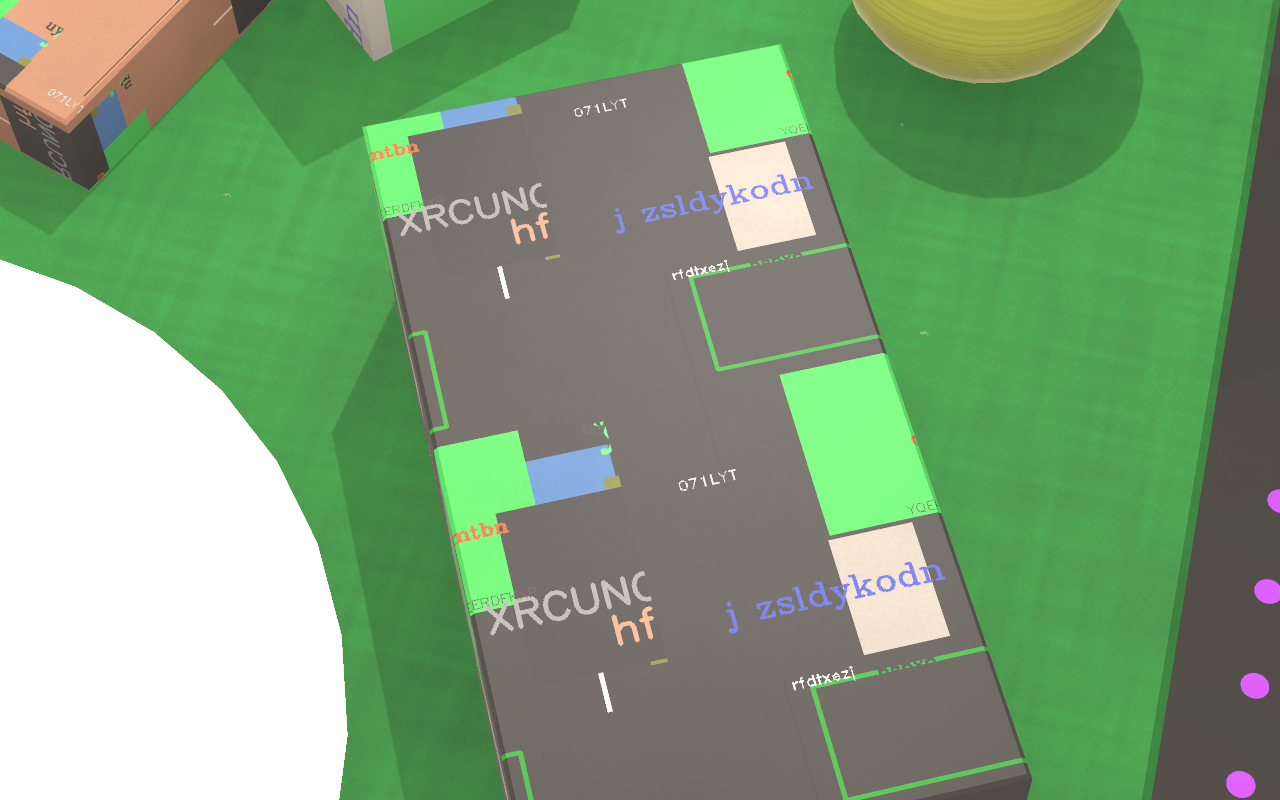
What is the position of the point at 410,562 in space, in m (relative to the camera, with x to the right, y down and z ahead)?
(-0.048, 0.034, 0.523)

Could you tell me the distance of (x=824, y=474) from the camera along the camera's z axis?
0.459 m

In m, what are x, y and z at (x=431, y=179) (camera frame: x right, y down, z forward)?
(-0.041, -0.044, 0.497)

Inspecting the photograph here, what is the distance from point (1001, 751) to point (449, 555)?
142mm

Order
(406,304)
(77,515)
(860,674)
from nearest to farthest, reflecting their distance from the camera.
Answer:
(860,674) → (406,304) → (77,515)

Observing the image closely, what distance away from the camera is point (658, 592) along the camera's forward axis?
447 mm

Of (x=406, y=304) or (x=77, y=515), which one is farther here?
(x=77, y=515)

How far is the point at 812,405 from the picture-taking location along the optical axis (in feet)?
1.533

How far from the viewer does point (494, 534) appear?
1.491 ft

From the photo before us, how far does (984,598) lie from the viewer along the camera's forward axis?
51.5cm

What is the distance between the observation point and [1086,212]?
0.566 metres

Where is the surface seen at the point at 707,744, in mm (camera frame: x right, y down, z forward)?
(12, 59, 431)

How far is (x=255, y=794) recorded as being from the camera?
48.0cm

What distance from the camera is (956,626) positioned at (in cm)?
44.2

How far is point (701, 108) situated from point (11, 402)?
16.0 cm

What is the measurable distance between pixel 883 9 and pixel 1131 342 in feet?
0.302

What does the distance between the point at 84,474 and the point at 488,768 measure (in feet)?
0.350

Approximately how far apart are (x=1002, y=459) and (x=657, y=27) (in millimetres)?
141

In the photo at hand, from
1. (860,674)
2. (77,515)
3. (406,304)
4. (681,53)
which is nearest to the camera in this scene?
(860,674)

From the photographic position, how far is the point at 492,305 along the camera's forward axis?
481 mm

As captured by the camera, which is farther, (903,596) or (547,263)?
(547,263)

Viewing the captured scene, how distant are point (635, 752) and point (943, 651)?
0.188 feet
